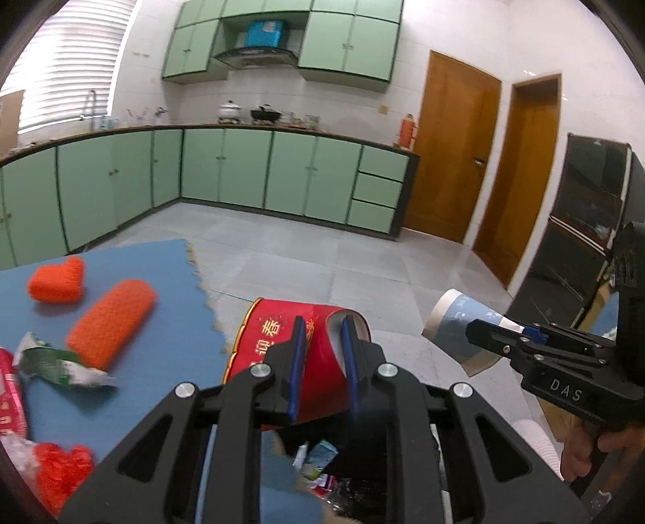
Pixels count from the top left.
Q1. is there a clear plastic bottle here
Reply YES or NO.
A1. NO

